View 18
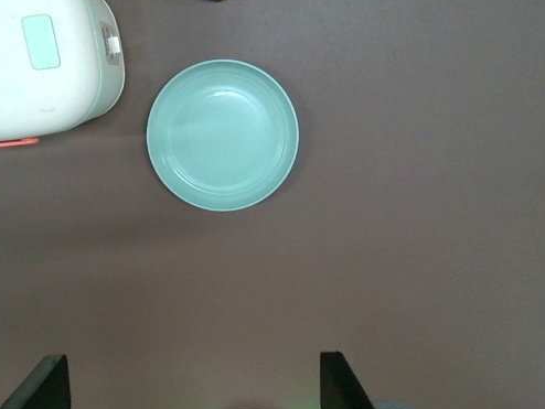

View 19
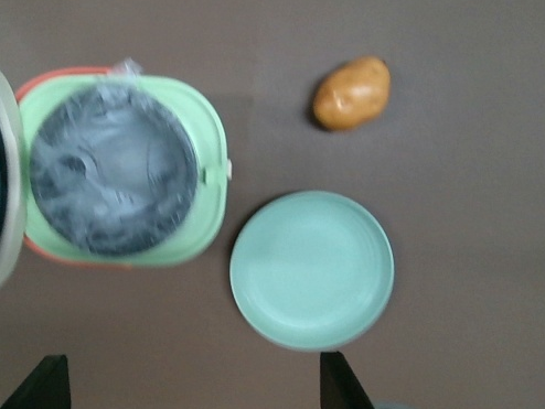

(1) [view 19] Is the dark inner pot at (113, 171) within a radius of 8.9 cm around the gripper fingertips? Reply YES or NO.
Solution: NO
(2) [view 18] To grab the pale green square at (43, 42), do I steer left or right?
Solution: Left
